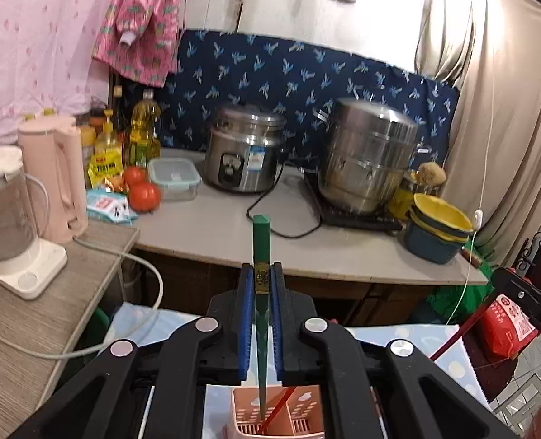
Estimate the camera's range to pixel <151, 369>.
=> 65 millimeters
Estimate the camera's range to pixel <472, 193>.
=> 1001 millimeters
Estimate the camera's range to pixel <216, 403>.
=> 348 millimeters
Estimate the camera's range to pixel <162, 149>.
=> 1104 millimeters
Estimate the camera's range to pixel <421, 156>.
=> 1012 millimeters
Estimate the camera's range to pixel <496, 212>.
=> 1032 millimeters
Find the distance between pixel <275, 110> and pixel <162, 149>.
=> 510 millimeters
